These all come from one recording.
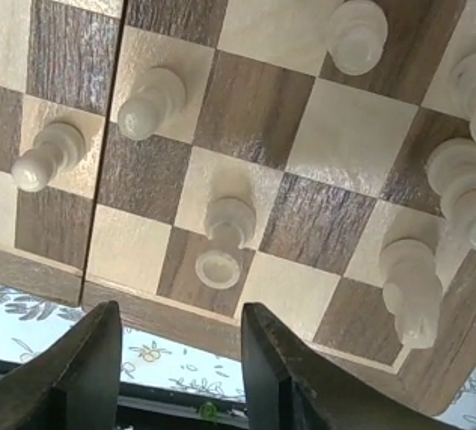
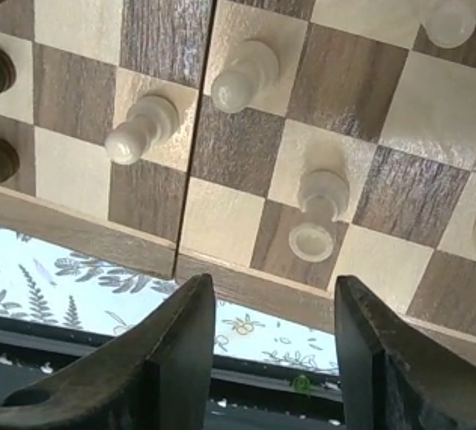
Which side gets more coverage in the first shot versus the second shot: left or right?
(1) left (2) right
2
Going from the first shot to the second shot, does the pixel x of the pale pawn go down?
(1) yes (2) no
2
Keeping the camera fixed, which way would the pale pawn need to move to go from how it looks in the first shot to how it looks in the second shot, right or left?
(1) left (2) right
2
